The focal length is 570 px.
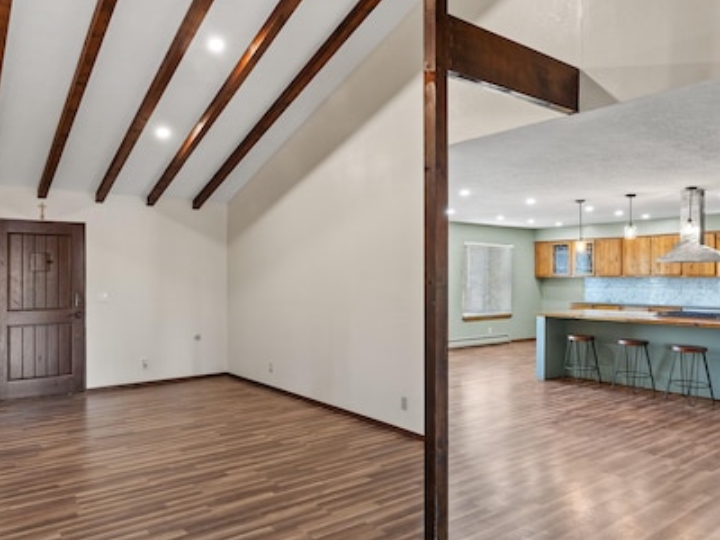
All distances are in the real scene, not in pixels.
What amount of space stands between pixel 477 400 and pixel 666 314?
123 inches

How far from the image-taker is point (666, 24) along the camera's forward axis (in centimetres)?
370

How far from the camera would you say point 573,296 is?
1256 cm

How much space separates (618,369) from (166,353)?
20.4 ft

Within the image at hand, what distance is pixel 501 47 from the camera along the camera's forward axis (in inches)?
143

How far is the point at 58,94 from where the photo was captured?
17.5 feet

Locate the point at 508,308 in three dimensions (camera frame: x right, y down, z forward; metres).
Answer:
(3.21, 0.85, 12.36)

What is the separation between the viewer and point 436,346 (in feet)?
9.98

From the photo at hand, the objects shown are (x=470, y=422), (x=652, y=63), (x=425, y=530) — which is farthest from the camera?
(x=470, y=422)

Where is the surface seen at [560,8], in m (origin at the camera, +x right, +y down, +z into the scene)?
(1.46, -1.90, 4.26)

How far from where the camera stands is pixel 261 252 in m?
7.60

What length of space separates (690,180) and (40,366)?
811 centimetres

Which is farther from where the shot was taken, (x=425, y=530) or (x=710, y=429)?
(x=710, y=429)

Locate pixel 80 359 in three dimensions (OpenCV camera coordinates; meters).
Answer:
(-3.64, 1.16, 7.27)

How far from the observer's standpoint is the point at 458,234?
11362 mm

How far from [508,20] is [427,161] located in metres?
2.15

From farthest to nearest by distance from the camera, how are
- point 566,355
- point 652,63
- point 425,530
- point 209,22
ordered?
point 566,355 > point 209,22 > point 652,63 > point 425,530

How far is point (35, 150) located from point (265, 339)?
3.45m

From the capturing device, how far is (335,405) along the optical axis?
242 inches

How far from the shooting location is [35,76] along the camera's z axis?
5032 millimetres

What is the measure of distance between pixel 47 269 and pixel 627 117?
6.64m

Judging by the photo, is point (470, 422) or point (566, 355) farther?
point (566, 355)
